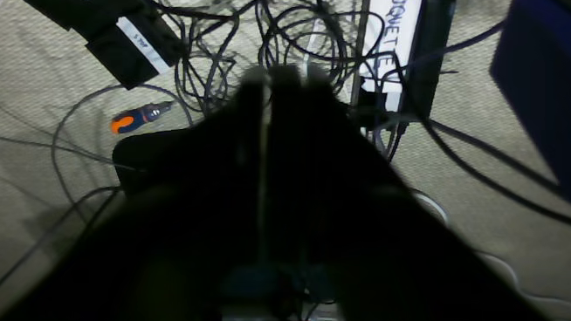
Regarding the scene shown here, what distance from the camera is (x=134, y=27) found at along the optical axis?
2.146ft

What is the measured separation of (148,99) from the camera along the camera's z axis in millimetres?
794

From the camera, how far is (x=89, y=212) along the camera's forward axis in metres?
0.950

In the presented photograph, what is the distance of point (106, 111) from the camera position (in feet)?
2.693

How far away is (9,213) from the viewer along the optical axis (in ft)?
3.158

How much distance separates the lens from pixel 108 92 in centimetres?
79.8

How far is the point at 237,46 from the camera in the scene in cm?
74.2

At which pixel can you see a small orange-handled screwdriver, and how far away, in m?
[141, 118], 0.818 m

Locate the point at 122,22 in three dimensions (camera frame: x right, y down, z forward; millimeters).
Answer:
(-226, -193, 647)

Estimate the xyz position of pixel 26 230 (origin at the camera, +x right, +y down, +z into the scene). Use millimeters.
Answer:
(-534, 143, 988)

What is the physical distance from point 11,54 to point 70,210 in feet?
1.072

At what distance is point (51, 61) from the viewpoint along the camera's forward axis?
78.1 centimetres

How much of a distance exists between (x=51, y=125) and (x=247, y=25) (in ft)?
1.346
